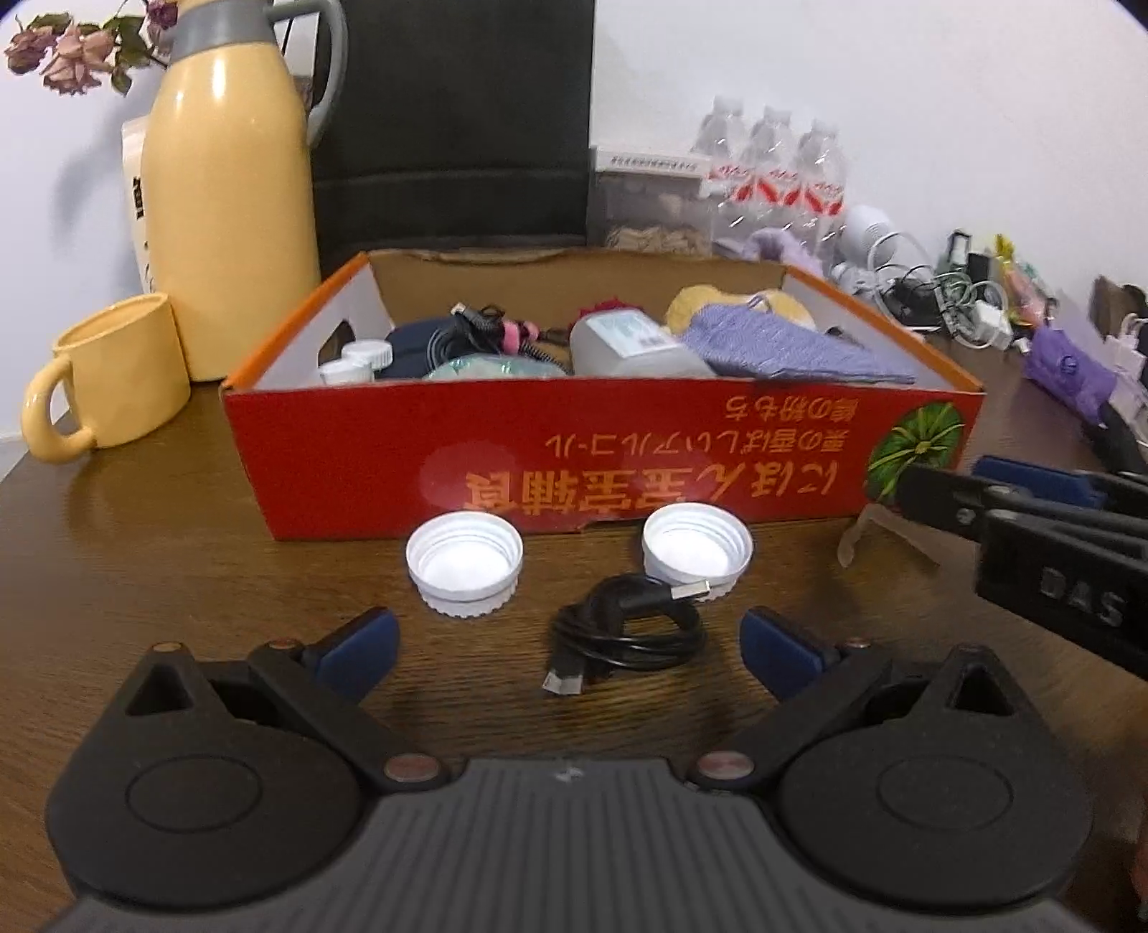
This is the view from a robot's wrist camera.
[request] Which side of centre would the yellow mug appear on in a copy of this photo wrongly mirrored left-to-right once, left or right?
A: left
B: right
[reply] B
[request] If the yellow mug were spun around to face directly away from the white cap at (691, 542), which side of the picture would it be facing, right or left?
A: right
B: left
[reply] B
